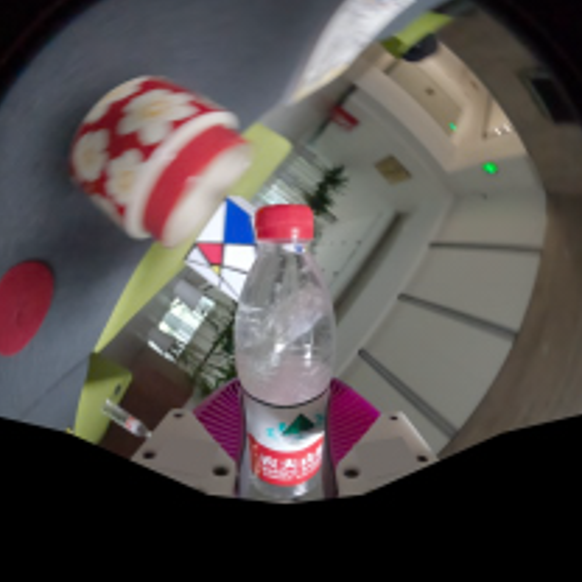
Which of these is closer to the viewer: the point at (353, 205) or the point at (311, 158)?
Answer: the point at (311, 158)
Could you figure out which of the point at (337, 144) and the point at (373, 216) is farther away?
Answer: the point at (373, 216)
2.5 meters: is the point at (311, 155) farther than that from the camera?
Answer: yes
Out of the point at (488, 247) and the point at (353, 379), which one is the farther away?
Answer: the point at (353, 379)
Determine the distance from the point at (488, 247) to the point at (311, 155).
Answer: 4.71 meters
